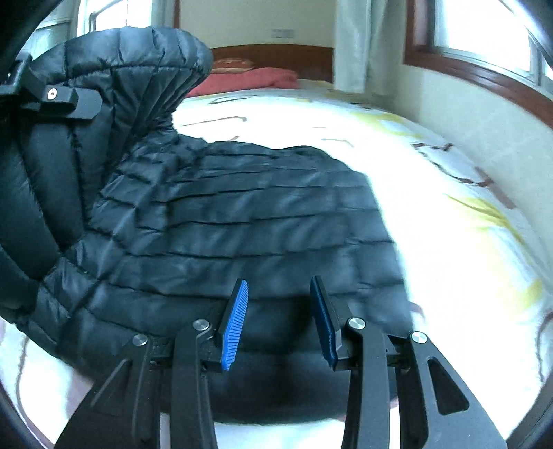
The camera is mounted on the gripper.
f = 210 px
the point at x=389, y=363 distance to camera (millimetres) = 62
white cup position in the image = not in view
